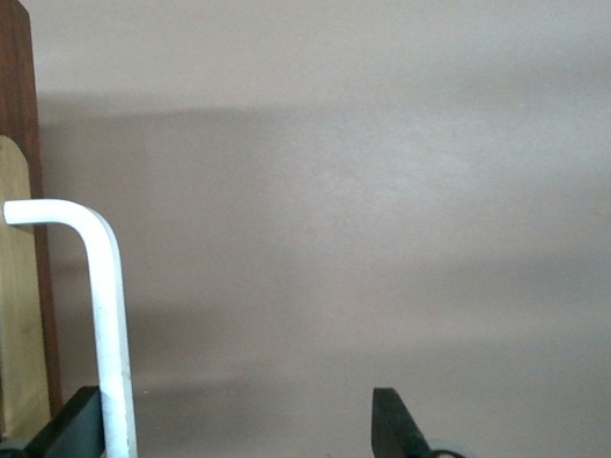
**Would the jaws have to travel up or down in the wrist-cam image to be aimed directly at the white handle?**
up

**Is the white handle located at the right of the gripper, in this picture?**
No

